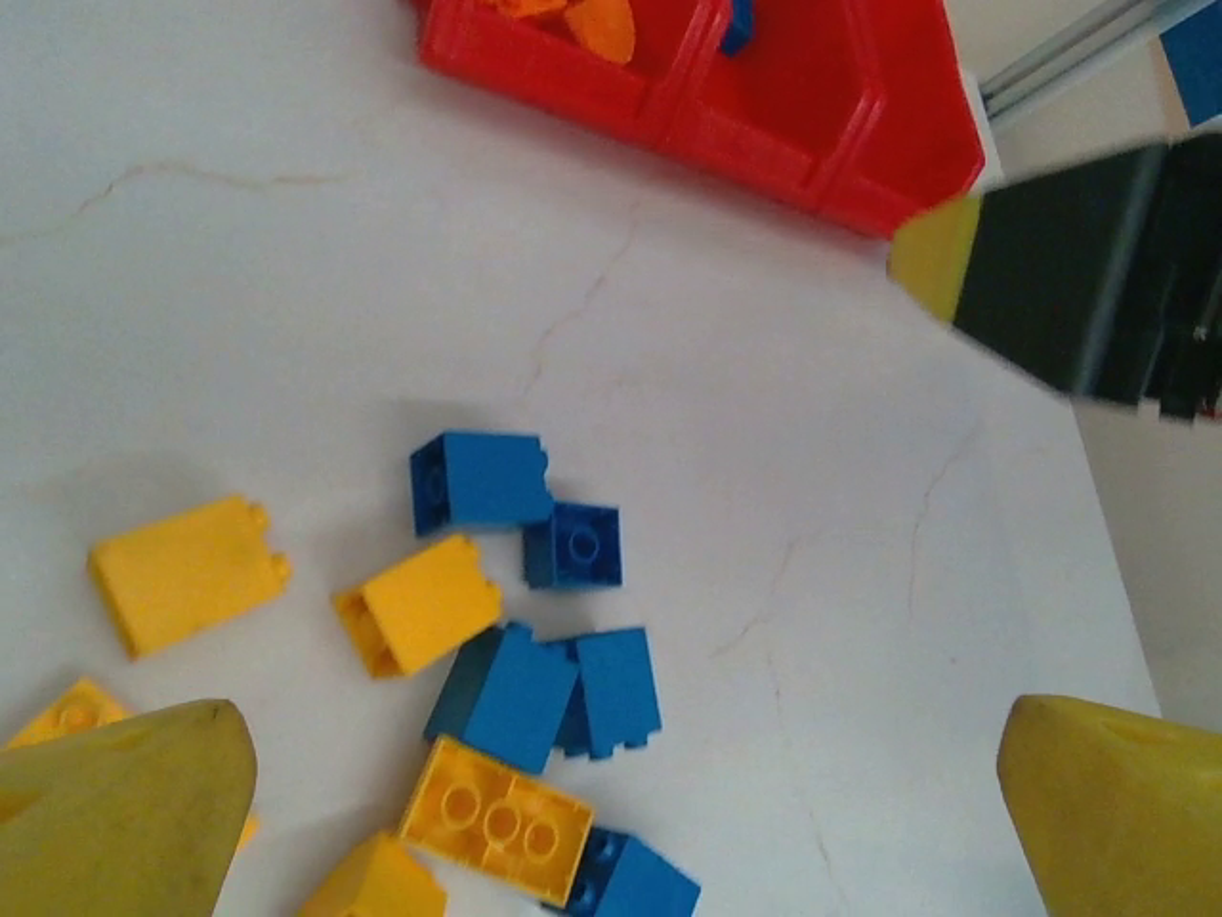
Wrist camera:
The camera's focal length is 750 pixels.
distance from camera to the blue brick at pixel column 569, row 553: 11 inches
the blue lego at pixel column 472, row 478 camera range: 10 inches
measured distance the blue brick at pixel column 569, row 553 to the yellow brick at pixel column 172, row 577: 5 inches
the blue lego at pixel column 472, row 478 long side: 2 inches
